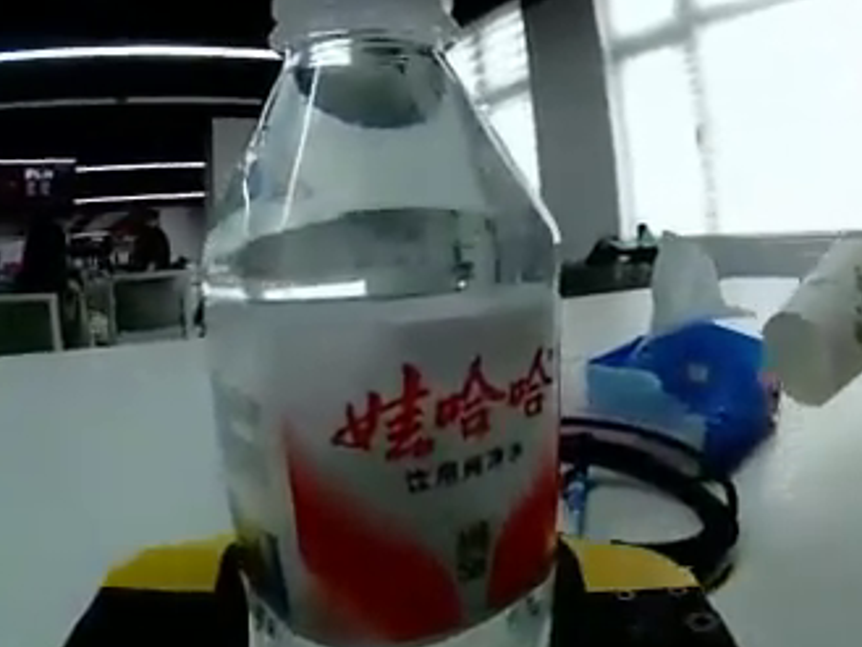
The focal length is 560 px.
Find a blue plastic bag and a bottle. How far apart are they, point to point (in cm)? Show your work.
Blue plastic bag: pixel (693, 383), depth ≈ 28.5 cm
Bottle: pixel (378, 244), depth ≈ 7.9 cm
Gap in the image plane ≈ 17.6 cm
Depth gap = 28.5 - 7.9 = 20.6 cm
Straight-line distance = √(gap in the image plane² + depth gap²) = √(17.6² + 20.6²) = 27.1 cm
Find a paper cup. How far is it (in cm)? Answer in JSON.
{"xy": [850, 310], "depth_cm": 20.2}
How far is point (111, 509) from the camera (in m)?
0.25
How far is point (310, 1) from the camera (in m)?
0.09
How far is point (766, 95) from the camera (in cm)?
209.6
